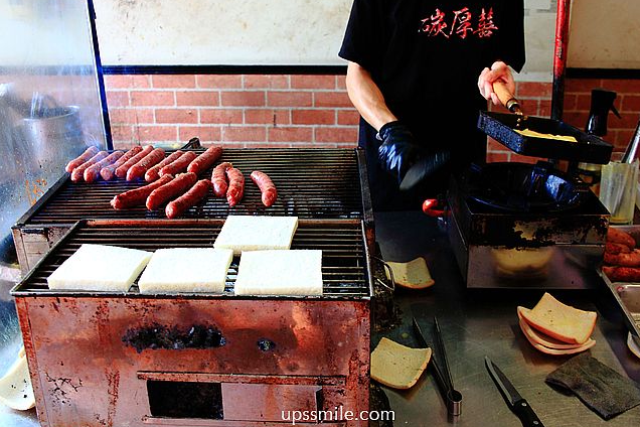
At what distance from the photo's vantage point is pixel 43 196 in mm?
2074

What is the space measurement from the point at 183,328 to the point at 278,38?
10.2 ft

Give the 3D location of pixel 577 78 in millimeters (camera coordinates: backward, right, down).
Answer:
(-4075, 1766, -930)

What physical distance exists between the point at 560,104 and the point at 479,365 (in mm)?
1850

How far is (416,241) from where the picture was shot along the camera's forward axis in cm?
246

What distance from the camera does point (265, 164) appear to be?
2.46 m

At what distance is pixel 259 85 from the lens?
421 cm

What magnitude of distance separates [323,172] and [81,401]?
1.21 metres

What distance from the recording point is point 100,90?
2878 mm

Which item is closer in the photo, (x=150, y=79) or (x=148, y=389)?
(x=148, y=389)

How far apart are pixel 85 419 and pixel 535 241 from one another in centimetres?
143

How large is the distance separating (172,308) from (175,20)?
10.5 feet

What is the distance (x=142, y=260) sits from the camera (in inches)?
60.4

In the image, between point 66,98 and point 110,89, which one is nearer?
point 66,98

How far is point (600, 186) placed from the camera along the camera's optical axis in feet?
8.79

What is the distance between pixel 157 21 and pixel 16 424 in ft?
10.2

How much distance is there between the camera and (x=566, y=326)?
6.04 feet

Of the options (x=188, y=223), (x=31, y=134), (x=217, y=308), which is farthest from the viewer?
(x=31, y=134)

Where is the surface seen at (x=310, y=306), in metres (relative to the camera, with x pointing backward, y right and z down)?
(-1.33, -0.02, 0.20)

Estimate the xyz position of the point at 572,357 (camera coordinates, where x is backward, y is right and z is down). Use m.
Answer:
(-1.78, 0.75, 0.43)

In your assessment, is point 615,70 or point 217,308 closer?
point 217,308

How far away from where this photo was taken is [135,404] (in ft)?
4.70

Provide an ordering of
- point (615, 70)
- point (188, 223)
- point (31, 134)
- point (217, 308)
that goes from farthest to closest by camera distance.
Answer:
point (615, 70) > point (31, 134) > point (188, 223) > point (217, 308)
